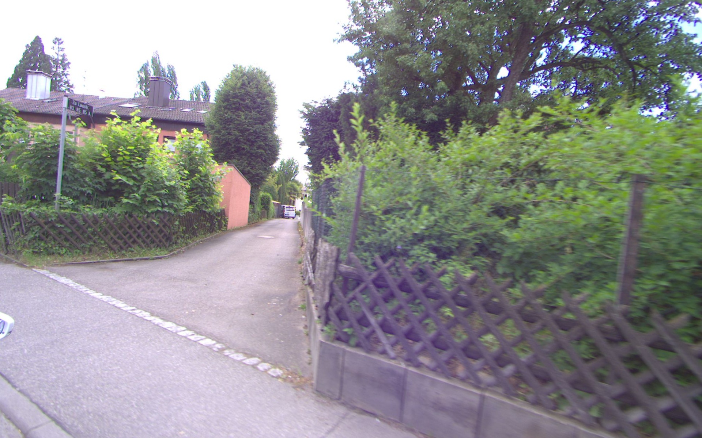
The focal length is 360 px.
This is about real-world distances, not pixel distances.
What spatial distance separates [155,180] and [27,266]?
9.54 ft

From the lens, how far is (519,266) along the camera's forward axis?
127 inches

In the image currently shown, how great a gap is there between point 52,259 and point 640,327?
8.38m

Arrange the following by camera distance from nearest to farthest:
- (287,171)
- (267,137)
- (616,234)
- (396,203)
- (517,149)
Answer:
(616,234), (517,149), (396,203), (267,137), (287,171)

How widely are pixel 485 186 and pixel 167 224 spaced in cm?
741

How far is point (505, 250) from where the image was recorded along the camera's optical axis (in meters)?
3.39

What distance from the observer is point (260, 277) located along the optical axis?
6.94m

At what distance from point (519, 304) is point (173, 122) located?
28.2m

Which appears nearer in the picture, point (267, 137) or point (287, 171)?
point (267, 137)

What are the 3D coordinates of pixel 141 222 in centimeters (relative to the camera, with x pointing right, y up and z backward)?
(-463, 12, -790)

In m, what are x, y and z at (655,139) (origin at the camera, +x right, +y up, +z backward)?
(1.83, 0.52, -2.18)

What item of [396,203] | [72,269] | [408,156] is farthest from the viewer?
[72,269]

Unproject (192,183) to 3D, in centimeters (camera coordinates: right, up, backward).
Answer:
(-481, 130, -1083)

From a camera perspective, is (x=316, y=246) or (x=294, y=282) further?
(x=294, y=282)

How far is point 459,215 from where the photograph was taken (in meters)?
3.56

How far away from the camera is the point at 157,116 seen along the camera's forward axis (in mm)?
26028

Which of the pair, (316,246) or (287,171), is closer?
(316,246)

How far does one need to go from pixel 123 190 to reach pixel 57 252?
214 cm

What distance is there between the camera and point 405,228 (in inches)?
128

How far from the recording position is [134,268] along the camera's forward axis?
6.90m

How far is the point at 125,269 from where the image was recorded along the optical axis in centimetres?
667

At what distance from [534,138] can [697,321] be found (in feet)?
5.32

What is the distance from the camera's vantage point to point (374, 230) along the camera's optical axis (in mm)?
3746
